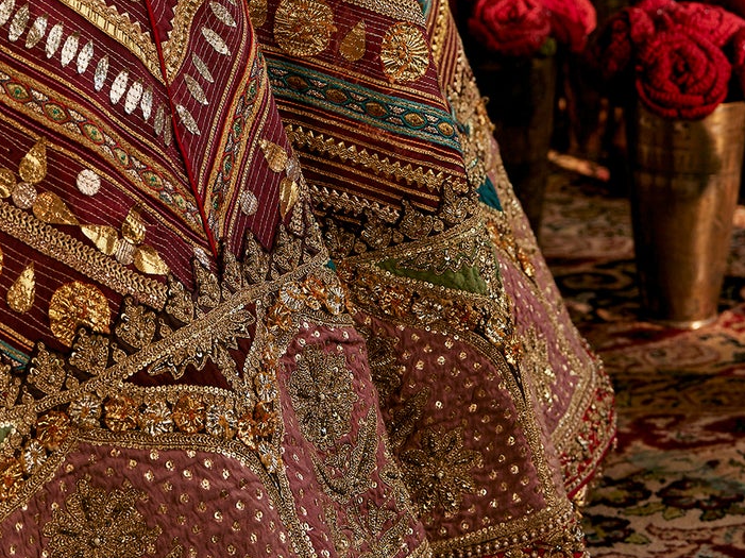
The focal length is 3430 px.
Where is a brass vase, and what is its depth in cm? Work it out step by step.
Position in the image: (684, 206)
Opposite edges: (679, 328), (689, 121)
Span in the image = sqrt((689 - 679)^2 + (328 - 121)^2) = 207 px
Real span: about 14.4 cm
Depth = focal length * real span / span in the image = 3430 * 14.4 / 207 = 238.6 cm
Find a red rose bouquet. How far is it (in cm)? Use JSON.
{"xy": [693, 56], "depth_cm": 234.8}
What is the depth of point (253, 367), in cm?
180.5
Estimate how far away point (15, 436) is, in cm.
175.6
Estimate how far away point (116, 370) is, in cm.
177.0
